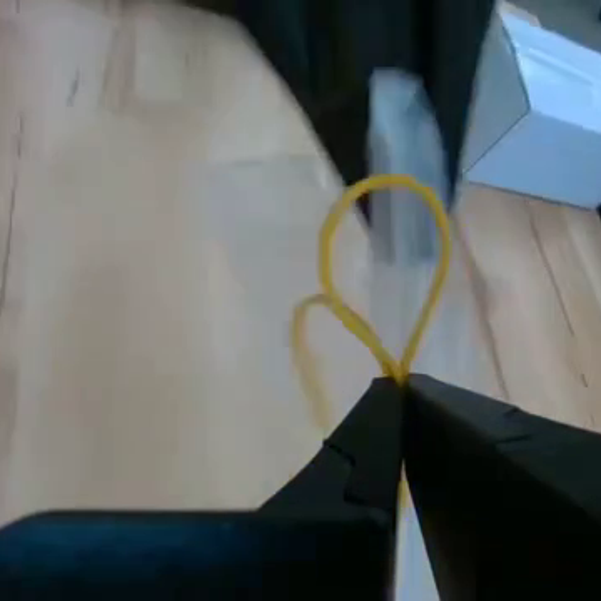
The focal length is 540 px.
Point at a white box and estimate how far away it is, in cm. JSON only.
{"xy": [566, 141], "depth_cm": 39.8}
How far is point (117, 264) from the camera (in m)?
0.262
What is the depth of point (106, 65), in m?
0.313
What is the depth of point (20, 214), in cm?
25.1
